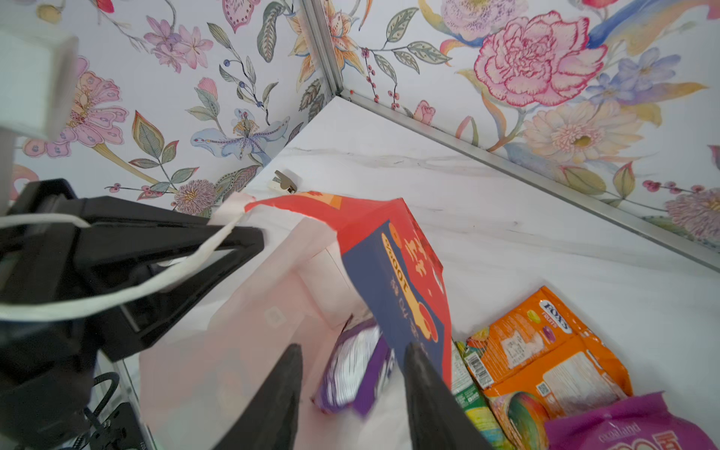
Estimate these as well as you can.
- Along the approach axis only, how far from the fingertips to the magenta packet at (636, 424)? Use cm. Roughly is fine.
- 8 cm
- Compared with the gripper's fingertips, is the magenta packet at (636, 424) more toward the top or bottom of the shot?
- Bottom
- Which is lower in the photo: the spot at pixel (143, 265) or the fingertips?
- The fingertips
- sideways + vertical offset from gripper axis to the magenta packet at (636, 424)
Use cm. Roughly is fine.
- Right 29 cm and down 21 cm
